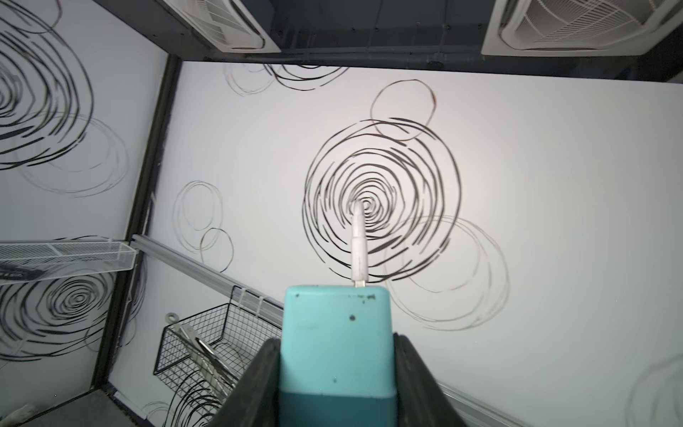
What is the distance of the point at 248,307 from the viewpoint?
53.6 cm

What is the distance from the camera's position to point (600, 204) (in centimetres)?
35.5

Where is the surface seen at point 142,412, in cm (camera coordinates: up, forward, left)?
(-53.3, 67.1, 54.0)

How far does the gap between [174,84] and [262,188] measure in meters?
0.47

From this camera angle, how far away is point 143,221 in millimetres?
730

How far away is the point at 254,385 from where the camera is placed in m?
0.07

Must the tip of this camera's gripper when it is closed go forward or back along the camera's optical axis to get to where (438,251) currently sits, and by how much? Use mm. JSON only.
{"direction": "forward", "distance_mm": 341}

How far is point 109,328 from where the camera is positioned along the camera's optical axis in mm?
724

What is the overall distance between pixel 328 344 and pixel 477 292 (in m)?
0.42

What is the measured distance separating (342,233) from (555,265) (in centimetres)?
35.7

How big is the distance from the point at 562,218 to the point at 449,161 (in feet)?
0.61

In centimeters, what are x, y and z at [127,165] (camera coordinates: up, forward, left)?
(12.4, 68.9, 59.4)

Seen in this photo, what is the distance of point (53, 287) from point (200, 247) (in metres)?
0.36

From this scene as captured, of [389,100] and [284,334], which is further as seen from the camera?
[389,100]

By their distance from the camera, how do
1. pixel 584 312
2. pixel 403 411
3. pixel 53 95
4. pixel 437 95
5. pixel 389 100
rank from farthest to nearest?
1. pixel 53 95
2. pixel 389 100
3. pixel 437 95
4. pixel 584 312
5. pixel 403 411

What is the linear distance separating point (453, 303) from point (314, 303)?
0.42 meters

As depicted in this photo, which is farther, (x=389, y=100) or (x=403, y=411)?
(x=389, y=100)

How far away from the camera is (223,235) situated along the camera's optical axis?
2.081 feet

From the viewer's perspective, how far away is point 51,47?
0.52 meters

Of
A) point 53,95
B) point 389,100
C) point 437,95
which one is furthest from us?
point 53,95

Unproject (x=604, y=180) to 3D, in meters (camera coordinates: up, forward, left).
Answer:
(0.043, 0.355, -0.405)

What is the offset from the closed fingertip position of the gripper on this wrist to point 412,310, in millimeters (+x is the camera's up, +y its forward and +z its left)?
(-122, 350, -147)

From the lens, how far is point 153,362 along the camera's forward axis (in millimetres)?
701

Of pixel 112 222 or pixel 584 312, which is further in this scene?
pixel 112 222

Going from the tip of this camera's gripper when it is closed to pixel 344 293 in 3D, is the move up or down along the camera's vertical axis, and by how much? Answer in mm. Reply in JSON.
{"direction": "up", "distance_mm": 22}

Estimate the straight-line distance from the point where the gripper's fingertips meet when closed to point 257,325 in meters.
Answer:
0.52

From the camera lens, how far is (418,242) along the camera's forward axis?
1.474ft
